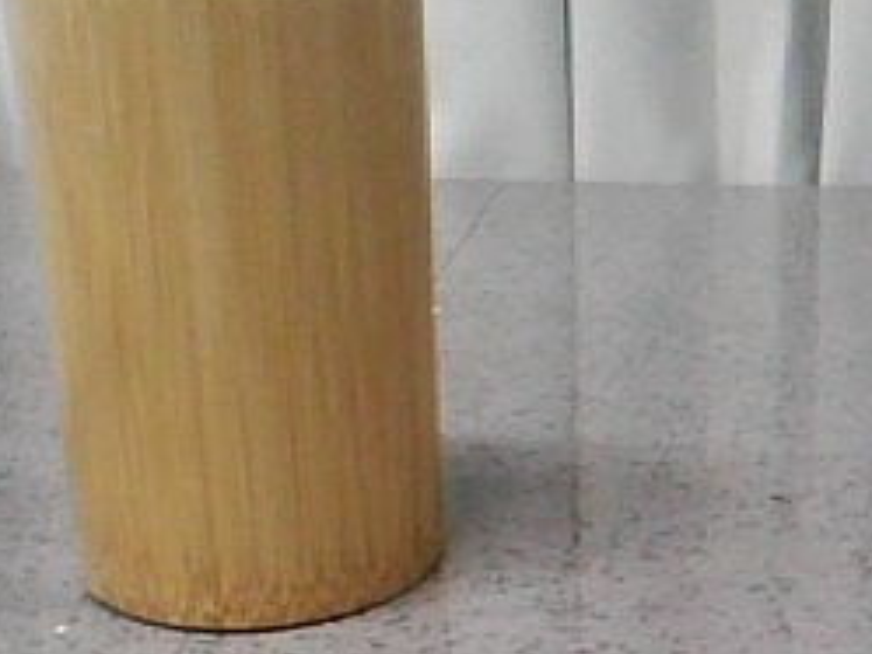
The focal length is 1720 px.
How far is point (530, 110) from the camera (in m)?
0.756
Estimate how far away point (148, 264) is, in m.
0.332
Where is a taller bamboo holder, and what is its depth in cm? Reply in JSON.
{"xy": [225, 99], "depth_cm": 31.9}
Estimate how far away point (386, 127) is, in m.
0.340
